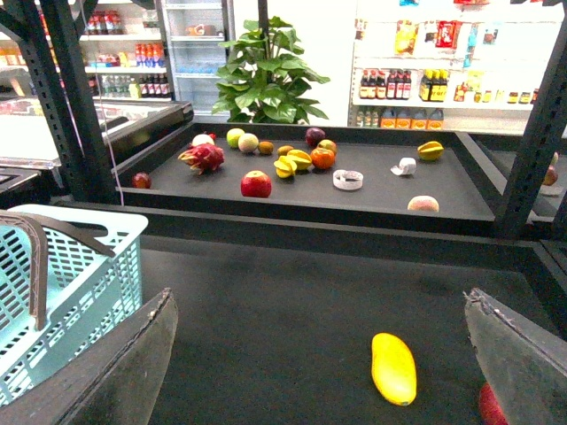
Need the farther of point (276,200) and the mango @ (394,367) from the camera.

Point (276,200)

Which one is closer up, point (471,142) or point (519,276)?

Point (519,276)

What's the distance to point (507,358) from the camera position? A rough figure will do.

3 in

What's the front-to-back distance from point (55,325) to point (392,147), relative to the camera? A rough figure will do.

40 in

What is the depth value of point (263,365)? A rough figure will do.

23 in

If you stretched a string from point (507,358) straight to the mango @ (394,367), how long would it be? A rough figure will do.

19 in

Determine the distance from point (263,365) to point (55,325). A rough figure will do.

12 in

